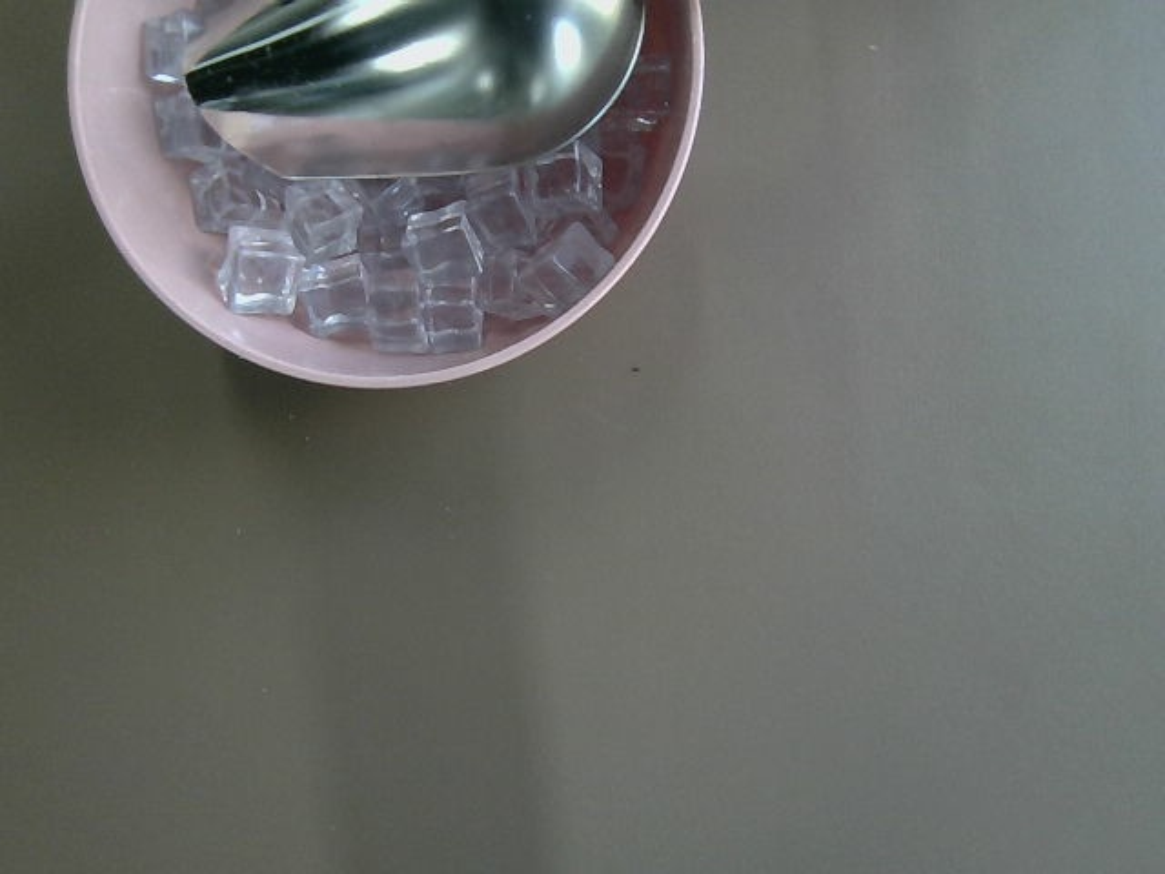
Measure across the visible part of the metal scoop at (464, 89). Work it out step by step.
Real size ~ 13.8 cm
Opposite edges: (188, 89), (621, 89)
Apparent size = 621 - 188 = 433 px
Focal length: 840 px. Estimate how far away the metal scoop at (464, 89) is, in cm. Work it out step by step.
Depth = focal length * real size / apparent size = 840 * 13.8 / 433 = 26.8 cm
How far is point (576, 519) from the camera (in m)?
0.360
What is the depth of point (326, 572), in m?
0.365
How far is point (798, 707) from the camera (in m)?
0.354
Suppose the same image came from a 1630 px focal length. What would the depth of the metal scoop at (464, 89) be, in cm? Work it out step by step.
Depth = focal length * real size / apparent size = 1630 * 13.8 / 433 = 51.9 cm
